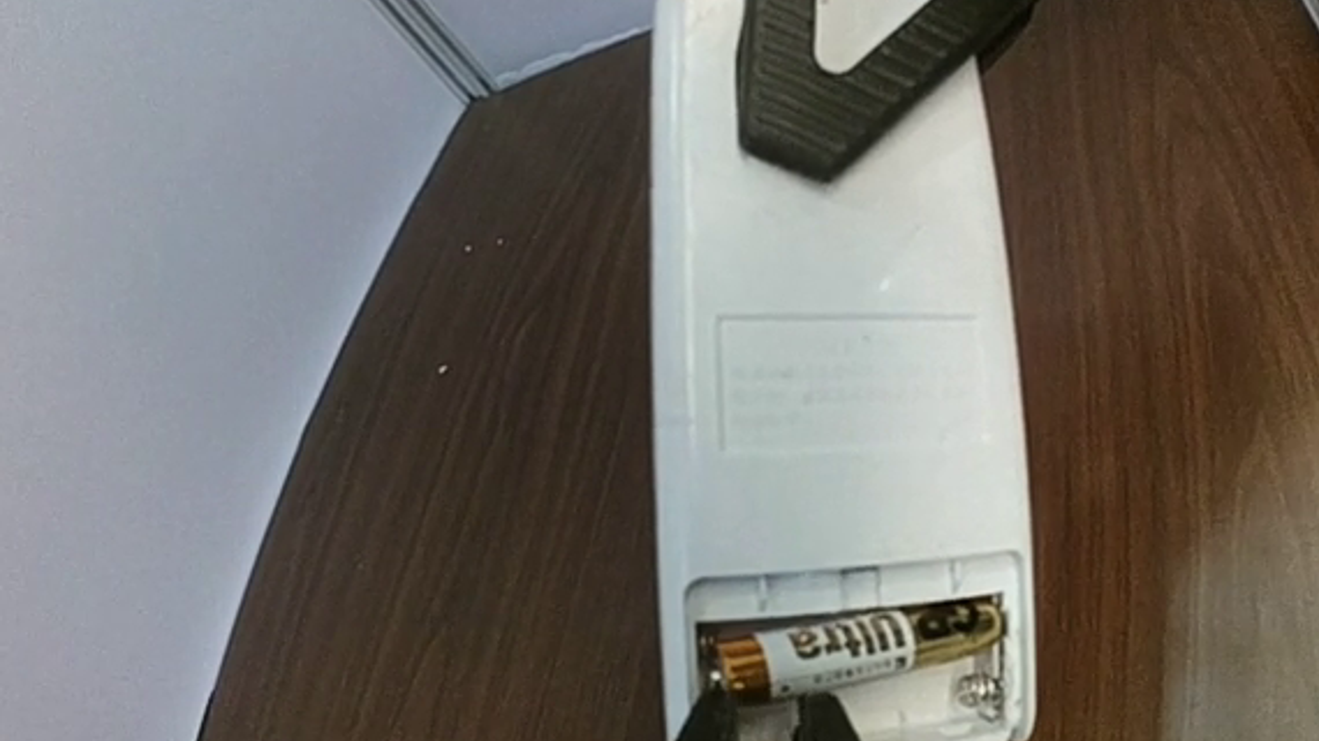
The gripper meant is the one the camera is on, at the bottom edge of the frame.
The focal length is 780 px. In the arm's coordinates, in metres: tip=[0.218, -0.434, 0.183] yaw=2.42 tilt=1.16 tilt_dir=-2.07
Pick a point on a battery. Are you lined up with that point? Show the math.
Battery: pixel (783, 663)
Going straight down, the gripper lands at: (771, 725)
Offset right in the image ≈ 0.005 m
Offset up in the image ≈ 0.007 m
Image right, in the arm's axes = (cos(yaw), sin(yaw)) = (cos(2.42), sin(2.42)) = (-0.751, 0.661)
Image up, in the arm's axes = (-sin(yaw), cos(yaw)) = (-0.661, -0.751)
Move = offset right × image right + offset up × image up = 0.005 × (-0.751, 0.661) + 0.007 × (-0.661, -0.751) = (-0.008, -0.002) m
Target = tip + move = (0.218, -0.434) + (-0.008, -0.002) = (0.210, -0.436) m
Length of the move = √((-0.008)² + (-0.002)²) = 0.008 m
Lined up (within 0.02 m)? 0.008 < 0.02, so yes
